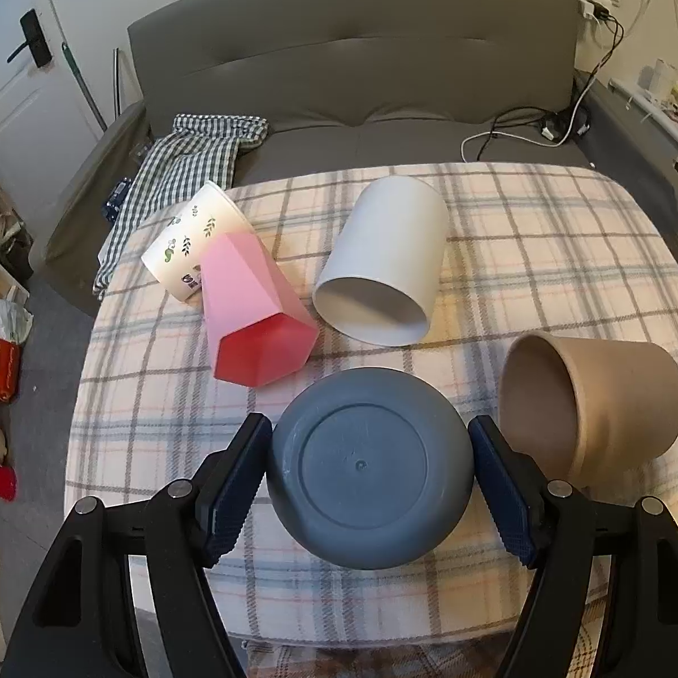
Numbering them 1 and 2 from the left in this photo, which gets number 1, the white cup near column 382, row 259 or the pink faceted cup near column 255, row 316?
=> The pink faceted cup
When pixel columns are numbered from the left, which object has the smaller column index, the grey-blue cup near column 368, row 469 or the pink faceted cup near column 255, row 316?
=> The pink faceted cup
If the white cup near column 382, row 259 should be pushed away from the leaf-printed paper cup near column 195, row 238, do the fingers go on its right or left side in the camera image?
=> Left
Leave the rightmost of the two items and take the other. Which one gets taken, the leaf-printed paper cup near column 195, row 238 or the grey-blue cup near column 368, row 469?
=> The leaf-printed paper cup
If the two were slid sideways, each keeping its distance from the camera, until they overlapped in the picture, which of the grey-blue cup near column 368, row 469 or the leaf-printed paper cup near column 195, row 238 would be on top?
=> The grey-blue cup
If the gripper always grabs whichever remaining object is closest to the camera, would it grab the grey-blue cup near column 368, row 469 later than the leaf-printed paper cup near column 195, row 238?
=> No
